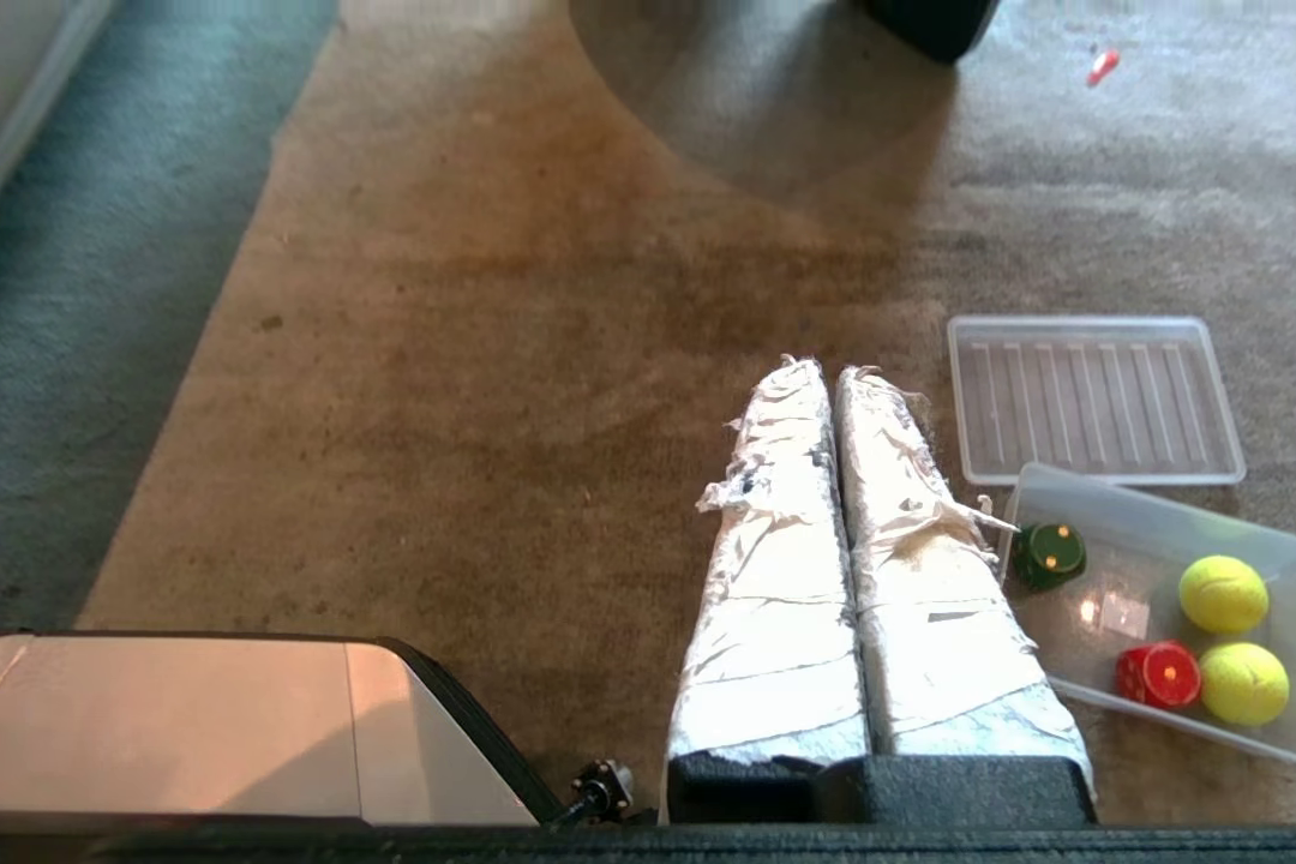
Edge to edge, the tennis ball at <1242, 670> spans 2.6 inches.
The red die at <1157, 667> sits 24.3 inches from the camera.
Relative to the camera, the tennis ball at <1242, 670> sits at a depth of 23.9 inches.
